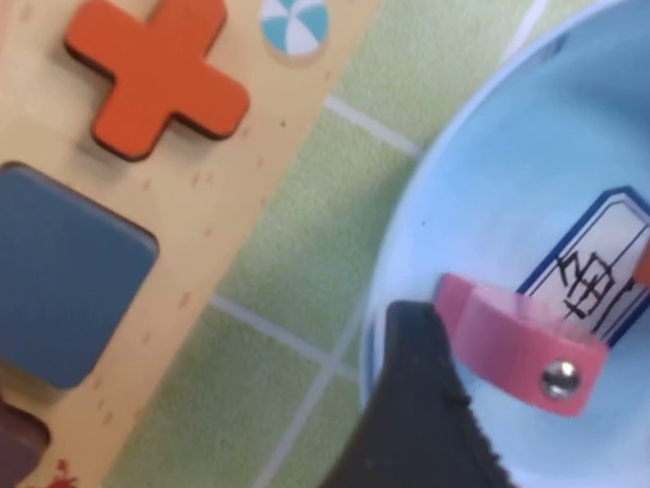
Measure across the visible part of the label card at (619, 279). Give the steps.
True size ≈ 2.6 cm
Endpoints: (567, 233), (648, 304)
Size in pixels = √((648 - 567)² + (304 - 233)²) = 108 px
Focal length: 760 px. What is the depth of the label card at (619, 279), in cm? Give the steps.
Depth = focal length · true size / size in pixels = 760 · 2.6 / 108 = 18.3 cm
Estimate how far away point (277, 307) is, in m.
0.173
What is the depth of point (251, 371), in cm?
17.4
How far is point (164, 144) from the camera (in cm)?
16.3
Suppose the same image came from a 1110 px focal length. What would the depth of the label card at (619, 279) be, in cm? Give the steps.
Depth = focal length · true size / size in pixels = 1110 · 2.6 / 108 = 26.7 cm
